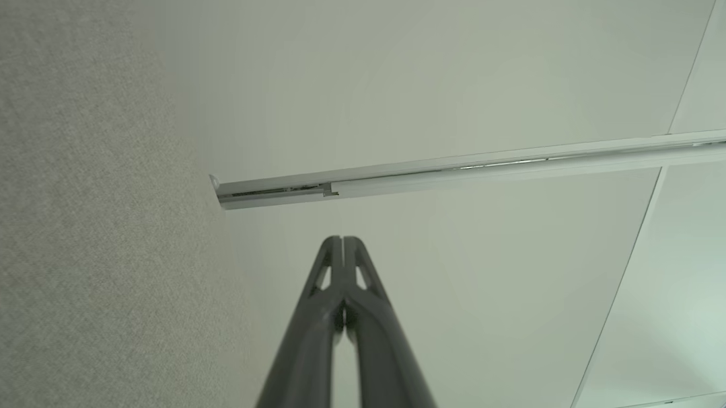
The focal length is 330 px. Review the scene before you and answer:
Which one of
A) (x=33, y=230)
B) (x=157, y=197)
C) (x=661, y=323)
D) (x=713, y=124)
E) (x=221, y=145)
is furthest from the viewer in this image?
(x=661, y=323)

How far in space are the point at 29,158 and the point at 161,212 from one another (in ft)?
0.37

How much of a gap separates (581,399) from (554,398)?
114 millimetres

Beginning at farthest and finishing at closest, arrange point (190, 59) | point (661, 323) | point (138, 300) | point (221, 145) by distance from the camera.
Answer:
1. point (661, 323)
2. point (221, 145)
3. point (190, 59)
4. point (138, 300)

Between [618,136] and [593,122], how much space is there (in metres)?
0.08

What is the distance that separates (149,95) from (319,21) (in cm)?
41.2

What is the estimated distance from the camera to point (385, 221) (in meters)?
0.79

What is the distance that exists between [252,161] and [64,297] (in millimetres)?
578

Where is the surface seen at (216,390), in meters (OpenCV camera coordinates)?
(-0.140, 0.179, 0.300)

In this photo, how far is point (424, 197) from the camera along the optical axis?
77.2 cm

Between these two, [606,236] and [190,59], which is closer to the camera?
[190,59]

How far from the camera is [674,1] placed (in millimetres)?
638

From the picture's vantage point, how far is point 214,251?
36.2cm

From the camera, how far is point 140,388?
20.1cm

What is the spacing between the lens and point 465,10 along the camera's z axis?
61.9cm

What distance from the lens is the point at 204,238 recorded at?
33.8 centimetres

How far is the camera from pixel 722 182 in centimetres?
81.6

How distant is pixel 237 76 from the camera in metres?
0.63

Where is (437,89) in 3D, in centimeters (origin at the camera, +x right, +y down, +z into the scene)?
(14.8, -22.8, 67.8)

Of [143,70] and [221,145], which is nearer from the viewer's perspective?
[143,70]

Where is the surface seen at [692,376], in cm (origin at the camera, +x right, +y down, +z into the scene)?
(119.7, 62.7, 114.9)

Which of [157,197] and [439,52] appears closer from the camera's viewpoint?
[157,197]

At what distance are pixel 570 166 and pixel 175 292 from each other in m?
0.82
